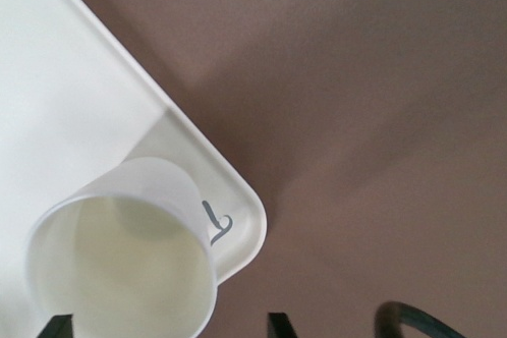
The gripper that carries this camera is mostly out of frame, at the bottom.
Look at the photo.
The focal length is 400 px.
Input: how much further does the gripper need to advance to be level with the tray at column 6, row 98
[centimetres] No need to be exact. Leave out the unit.
Output: 6
Input: how much do we shift the wrist sideways to center the fingers on the tray
[centimetres] No need to be exact.
Output: 9 to the left
